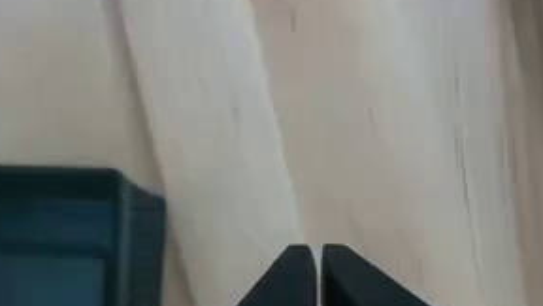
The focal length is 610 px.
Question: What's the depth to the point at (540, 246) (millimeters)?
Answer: 172 millimeters

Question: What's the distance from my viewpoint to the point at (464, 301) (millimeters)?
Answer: 170 millimeters

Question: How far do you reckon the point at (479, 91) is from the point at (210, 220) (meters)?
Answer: 0.087 meters

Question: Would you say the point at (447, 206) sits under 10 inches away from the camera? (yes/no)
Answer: yes

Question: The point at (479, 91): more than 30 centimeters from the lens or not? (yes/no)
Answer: no

